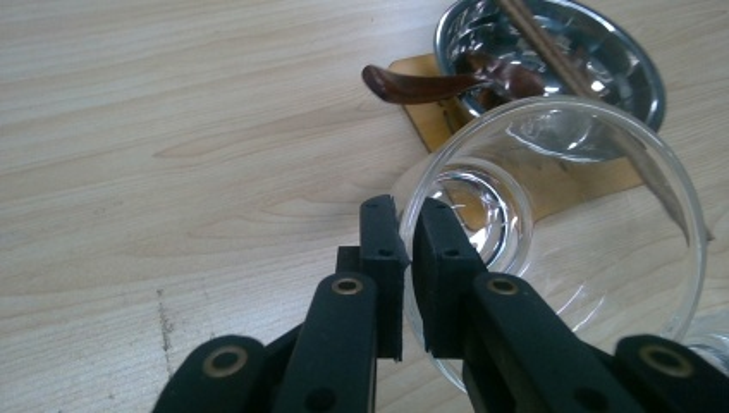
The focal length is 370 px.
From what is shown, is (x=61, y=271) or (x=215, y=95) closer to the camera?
(x=61, y=271)

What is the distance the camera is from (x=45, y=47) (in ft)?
0.79

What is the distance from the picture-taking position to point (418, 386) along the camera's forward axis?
174 mm

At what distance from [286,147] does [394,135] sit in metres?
0.07

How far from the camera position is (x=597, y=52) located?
9.36 inches

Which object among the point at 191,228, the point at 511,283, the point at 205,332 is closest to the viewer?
the point at 511,283

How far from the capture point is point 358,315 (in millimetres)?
66

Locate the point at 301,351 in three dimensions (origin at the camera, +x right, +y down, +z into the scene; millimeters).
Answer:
(-10, 22, 57)

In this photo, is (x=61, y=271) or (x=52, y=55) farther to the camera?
(x=52, y=55)

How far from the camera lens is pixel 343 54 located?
0.27m

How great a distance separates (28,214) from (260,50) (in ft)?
0.55

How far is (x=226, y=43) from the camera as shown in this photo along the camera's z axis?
0.26 metres

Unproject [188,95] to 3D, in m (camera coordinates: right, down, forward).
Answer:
(-0.113, -0.070, 0.236)

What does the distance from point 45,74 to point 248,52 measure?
12.4 centimetres

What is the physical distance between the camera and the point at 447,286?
80mm

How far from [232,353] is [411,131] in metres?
0.20

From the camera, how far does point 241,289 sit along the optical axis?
0.607 feet
